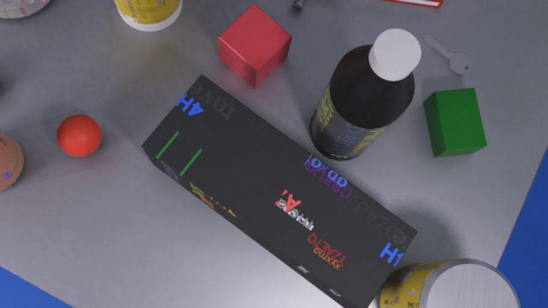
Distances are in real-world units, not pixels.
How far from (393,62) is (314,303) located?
0.24 m

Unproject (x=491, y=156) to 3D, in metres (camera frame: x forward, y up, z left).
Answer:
(0.525, -0.003, -0.208)

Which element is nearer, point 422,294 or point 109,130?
point 422,294

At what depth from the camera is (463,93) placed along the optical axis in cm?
50.3

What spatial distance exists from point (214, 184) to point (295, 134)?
118 mm

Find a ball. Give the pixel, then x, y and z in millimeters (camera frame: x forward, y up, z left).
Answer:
[79, 135], at (462, 16, 164)

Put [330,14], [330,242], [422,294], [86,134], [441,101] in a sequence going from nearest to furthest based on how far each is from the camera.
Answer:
1. [422,294]
2. [330,242]
3. [86,134]
4. [441,101]
5. [330,14]

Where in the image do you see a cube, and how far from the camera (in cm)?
(254, 46), 48.1 cm

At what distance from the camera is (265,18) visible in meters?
0.49

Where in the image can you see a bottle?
(365, 95)

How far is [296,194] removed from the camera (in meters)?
0.43

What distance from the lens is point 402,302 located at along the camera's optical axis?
42.0cm

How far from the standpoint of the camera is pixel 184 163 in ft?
1.40

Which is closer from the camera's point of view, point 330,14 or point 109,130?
point 109,130

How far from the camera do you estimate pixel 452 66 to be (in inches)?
21.25

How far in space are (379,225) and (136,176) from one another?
0.22m

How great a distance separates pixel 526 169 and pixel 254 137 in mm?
273

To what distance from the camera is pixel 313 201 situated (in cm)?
42.8

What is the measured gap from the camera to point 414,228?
0.50 metres

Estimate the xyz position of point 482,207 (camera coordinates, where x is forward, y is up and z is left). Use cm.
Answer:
(51.2, -5.0, -19.5)

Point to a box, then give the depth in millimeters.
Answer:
(279, 194), 427 millimeters
